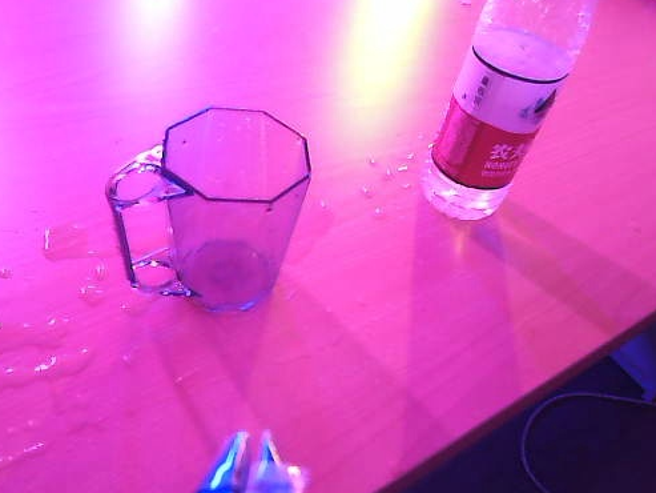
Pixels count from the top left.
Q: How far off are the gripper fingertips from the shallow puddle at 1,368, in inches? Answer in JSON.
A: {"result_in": 11.0}
